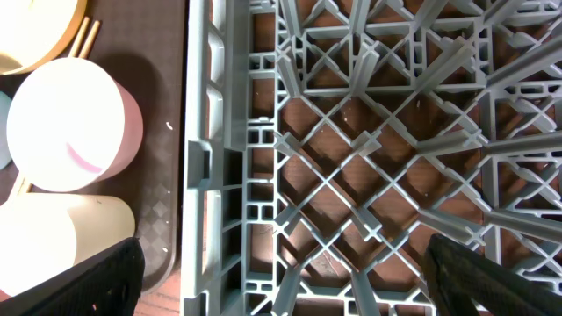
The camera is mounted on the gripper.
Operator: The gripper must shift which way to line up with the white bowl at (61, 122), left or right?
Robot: left
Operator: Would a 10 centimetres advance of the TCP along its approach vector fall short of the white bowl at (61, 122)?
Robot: yes
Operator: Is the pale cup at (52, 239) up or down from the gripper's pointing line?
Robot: down
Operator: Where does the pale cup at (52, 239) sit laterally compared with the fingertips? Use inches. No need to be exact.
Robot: left: 6
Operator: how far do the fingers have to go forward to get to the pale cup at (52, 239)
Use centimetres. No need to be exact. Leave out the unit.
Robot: 9
